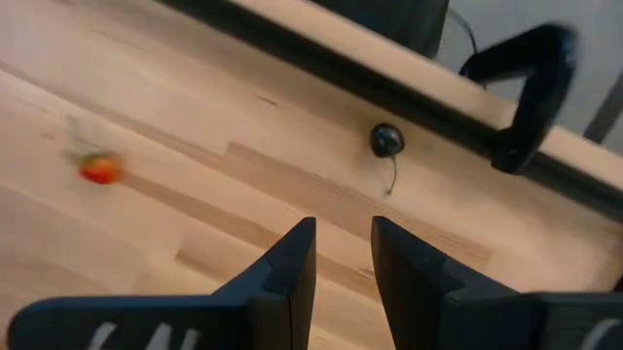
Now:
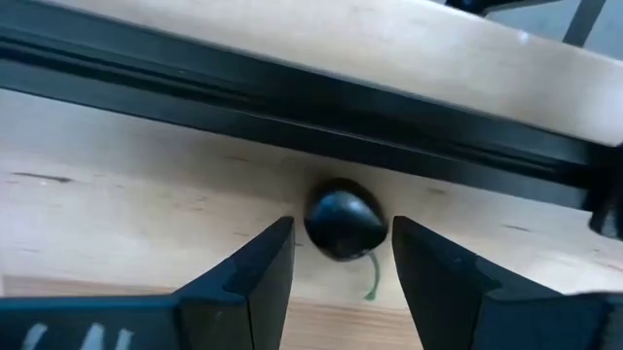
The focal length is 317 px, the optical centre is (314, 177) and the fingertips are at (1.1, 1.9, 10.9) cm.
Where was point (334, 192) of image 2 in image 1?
[385, 127]
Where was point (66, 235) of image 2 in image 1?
[263, 129]
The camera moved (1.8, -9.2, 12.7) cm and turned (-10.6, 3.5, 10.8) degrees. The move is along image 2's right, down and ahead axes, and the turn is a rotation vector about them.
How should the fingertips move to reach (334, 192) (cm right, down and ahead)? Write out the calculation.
In image 1: (385, 127)
Lens distortion: small
Without the rotation = (385, 127) rotated by (10.6, -3.5, -10.8) degrees = (351, 54)
Shift in y = 54 - 192 = -138 px
Pixels from centre = 54 - 177 = -123 px
Depth = (focal length * move down - pixels from centre * move ahead) / shift = (317 * (-9.2) - (-123) * 12.7) / (-138) = (-2916.4 - (-1562.1)) / (-138) = -1354.3 / (-138) = 9.8 cm
Right of the camera = (x - centre x) * depth / focal length = (334 - 314) * 9.8 / 317 = 0.6 cm
Down from the camera = (y - centre y) * depth / focal length = (192 - 177) * 9.8 / 317 = 0.5 cm
From the fingertips = (right, down, depth) - fingertips = (0.6, 0.5, 9.8) - (1.1, 1.9, 10.9) = (-0.5, -1.4, -1.1) cm
Would the fingertips close on that exact spot? maybe
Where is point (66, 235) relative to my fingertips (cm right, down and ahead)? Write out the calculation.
In image 1: (263, 129)
Lens distortion: small
Without the rotation = (263, 129) rotated by (10.6, -3.5, -10.8) degrees = (226, 79)
Shift in x = 226 - 66 = 160 px
Pixels from centre = 226 - 314 = -88 px
Depth = (focal length * move right - pixels from centre * move ahead) / shift = (317 * 1.8 - (-88) * 12.7) / 160 = (570.6 - (-1117.6)) / 160 = 1688.2 / 160 = 10.6 cm
Right of the camera = (x - centre x) * depth / focal length = (66 - 314) * 10.6 / 317 = -8.3 cm
Down from the camera = (y - centre y) * depth / focal length = (235 - 177) * 10.6 / 317 = 1.9 cm
From the fingertips = (right, down, depth) - fingertips = (-8.3, 1.9, 10.6) - (1.1, 1.9, 10.9) = (-9.4, 0.0, -0.3) cm
Would the fingertips close on that exact spot? no
